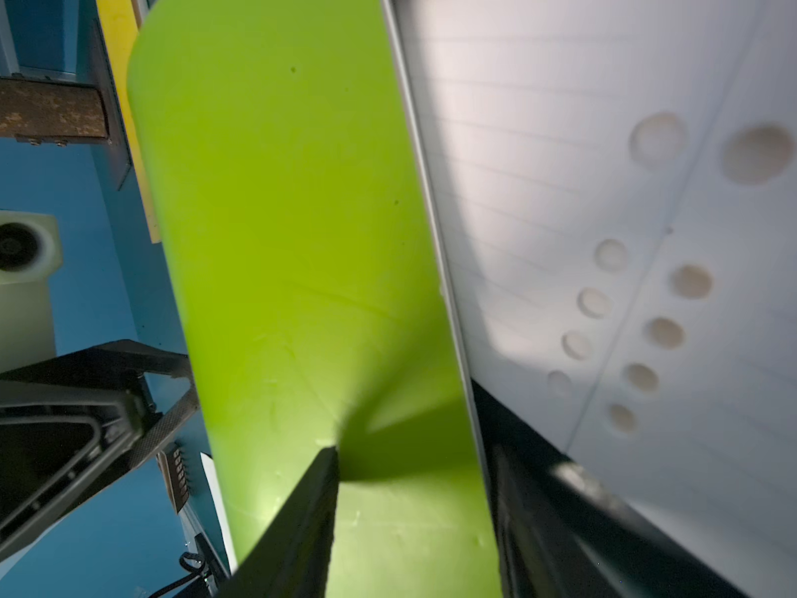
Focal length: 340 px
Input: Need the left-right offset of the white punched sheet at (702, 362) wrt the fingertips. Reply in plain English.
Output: Roughly 5.1 cm to the right.
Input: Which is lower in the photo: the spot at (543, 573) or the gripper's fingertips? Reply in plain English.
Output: In the photo, the spot at (543, 573) appears lower than the gripper's fingertips.
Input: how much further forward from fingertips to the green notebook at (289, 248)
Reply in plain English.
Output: Around 3.1 cm forward.
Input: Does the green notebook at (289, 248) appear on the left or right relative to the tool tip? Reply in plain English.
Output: Hmm, left.
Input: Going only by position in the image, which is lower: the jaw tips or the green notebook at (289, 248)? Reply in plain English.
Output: In the image, the jaw tips appear lower than the green notebook at (289, 248).
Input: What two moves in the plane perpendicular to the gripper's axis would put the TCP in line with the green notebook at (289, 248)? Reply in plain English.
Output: The gripper should go 3.5 cm to the left and 5.3 cm up.
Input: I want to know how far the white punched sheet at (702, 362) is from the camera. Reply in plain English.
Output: Looks like 5.7 cm.
